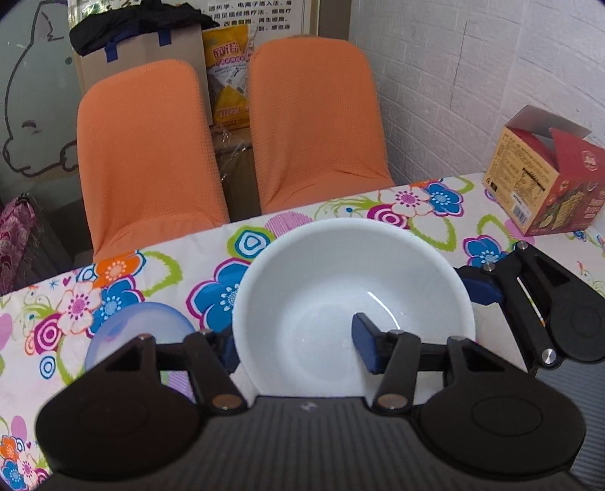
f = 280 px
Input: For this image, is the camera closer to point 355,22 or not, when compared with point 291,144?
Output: No
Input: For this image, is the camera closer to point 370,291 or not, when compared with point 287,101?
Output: Yes
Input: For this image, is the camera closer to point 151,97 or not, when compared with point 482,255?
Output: No
